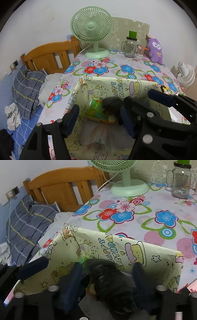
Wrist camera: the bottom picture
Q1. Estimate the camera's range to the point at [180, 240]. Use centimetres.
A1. 24.4 centimetres

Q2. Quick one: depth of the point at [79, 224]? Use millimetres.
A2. 382 millimetres

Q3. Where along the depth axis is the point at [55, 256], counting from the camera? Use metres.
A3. 0.199 metres

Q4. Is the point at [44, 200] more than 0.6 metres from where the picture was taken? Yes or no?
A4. Yes

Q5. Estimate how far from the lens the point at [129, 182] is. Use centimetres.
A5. 46.1 centimetres

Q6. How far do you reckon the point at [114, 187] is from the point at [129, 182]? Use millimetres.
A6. 69 millimetres

